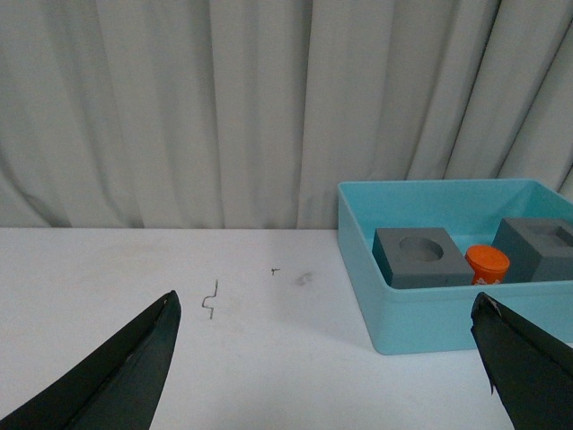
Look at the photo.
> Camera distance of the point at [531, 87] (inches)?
I'd estimate 19.1 inches.
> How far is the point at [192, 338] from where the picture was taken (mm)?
It's roughly 407 millimetres from the lens.
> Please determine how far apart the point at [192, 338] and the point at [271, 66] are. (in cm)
Close to 34.4 centimetres.
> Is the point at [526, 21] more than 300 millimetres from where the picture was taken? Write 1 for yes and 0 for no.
1
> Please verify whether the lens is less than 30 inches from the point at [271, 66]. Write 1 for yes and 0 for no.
1
